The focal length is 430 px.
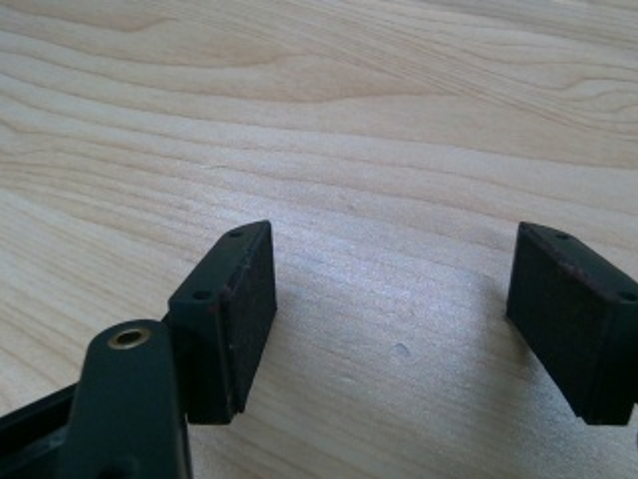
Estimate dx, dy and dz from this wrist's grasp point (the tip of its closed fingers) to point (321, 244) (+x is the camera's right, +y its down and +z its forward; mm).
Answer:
(-18, -5, 4)

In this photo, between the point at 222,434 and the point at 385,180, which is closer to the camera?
the point at 222,434

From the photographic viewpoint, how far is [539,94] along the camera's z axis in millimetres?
137

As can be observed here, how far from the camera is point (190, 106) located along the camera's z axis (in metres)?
0.144

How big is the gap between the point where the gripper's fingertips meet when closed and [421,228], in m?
0.013

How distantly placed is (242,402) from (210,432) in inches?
1.14

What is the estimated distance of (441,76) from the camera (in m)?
0.144

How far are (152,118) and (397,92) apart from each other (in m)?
0.079

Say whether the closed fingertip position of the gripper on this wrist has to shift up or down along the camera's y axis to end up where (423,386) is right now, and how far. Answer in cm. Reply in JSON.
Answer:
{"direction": "down", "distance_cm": 2.6}

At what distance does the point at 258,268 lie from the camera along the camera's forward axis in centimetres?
8.4

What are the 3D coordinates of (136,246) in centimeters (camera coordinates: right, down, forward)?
(-4.8, 0.2, 11.9)

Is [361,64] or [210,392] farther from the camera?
[361,64]

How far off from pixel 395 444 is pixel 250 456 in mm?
31

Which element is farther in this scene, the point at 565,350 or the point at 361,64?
the point at 361,64

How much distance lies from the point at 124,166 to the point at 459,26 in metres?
0.125

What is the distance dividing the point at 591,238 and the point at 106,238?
0.130 metres

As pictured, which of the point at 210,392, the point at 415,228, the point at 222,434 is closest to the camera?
the point at 210,392

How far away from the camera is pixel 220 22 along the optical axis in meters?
0.165

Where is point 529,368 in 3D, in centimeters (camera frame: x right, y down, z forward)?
(4.8, 3.0, 9.5)

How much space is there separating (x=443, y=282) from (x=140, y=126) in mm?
104

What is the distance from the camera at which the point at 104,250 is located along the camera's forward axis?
0.119 meters

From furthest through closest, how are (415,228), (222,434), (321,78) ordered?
(321,78)
(415,228)
(222,434)

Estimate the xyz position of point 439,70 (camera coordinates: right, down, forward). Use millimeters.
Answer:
(41, -58, 145)

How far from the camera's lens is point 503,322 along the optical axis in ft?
0.331

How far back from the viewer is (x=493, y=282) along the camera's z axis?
10.6 cm

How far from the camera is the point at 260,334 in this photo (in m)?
0.084

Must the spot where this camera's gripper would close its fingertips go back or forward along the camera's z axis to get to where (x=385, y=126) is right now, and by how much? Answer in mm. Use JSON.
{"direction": "forward", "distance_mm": 23}
